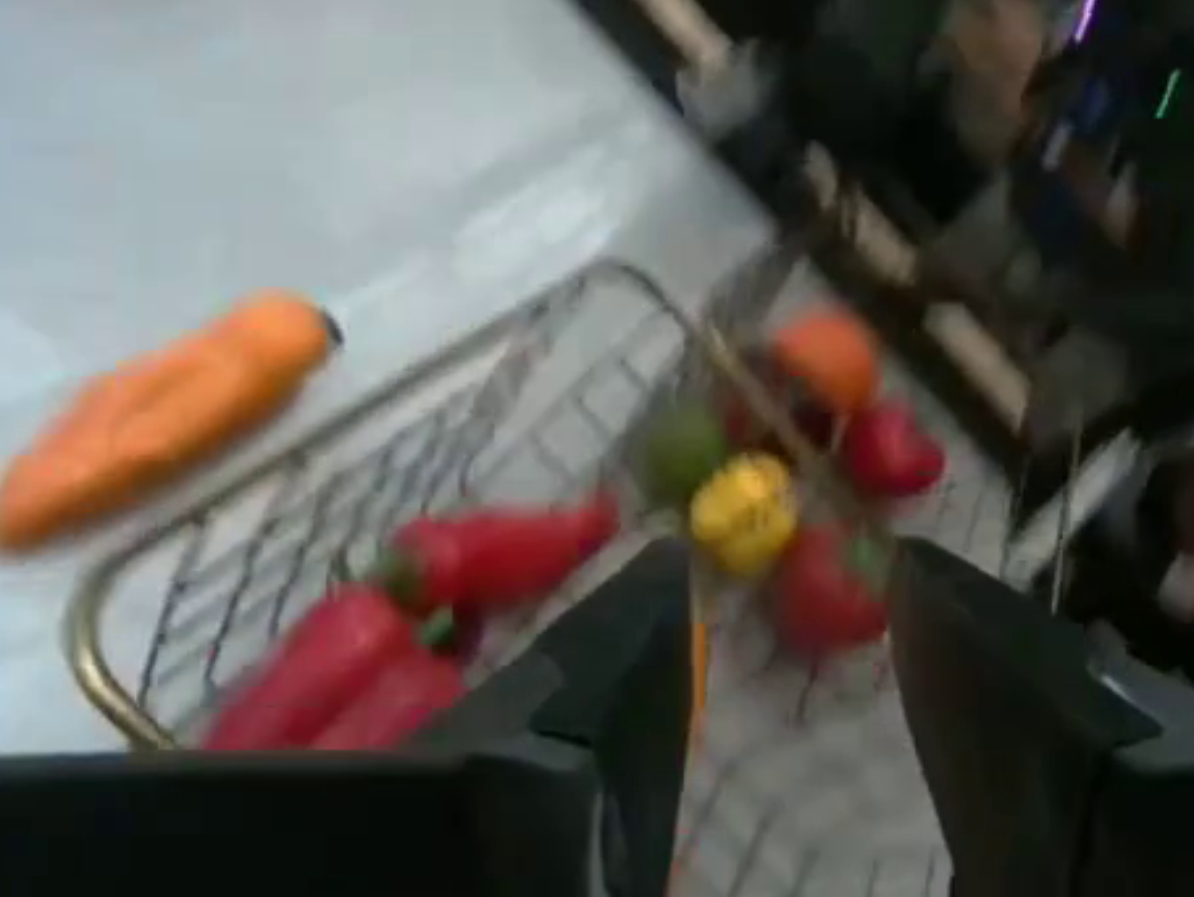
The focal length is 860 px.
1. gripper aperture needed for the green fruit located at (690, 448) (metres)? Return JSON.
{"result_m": 0.051}
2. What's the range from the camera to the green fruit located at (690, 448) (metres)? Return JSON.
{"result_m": 0.436}
